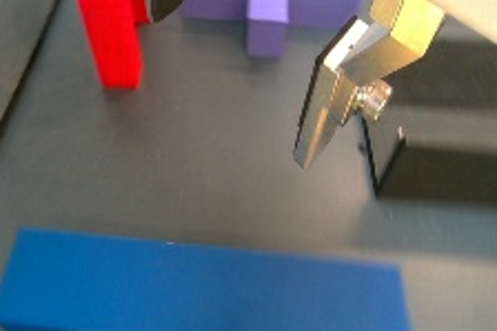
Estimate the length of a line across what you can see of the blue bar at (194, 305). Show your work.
Actual span ≈ 19.8 cm
Opposite edges: (1, 286), (409, 327)
Apparent span = sqrt((409 - 1)^2 + (327 - 286)^2) = 410 px
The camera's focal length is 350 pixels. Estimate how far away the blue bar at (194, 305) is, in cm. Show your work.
Depth = focal length * actual span / apparent span = 350 * 19.8 / 410 = 16.9 cm
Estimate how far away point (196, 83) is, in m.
0.284
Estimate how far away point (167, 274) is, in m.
0.174
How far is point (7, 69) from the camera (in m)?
0.275
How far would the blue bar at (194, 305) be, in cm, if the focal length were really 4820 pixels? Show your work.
Depth = focal length * actual span / apparent span = 4820 * 19.8 / 410 = 232.8 cm
